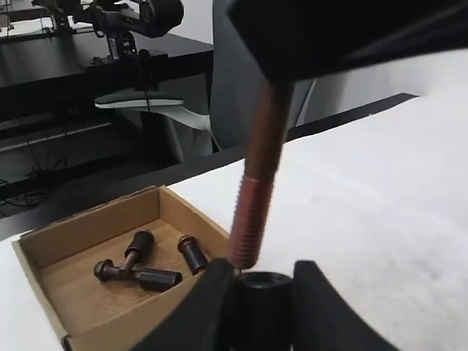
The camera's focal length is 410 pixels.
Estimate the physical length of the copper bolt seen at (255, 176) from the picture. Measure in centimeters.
Estimated 4.9cm.
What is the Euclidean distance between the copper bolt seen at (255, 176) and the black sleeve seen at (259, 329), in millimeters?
42mm or so.
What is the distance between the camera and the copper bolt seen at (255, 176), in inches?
About 4.1in.
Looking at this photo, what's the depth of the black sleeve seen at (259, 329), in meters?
0.110m from the camera.
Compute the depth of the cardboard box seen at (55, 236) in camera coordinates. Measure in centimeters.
Depth: 40.8cm.
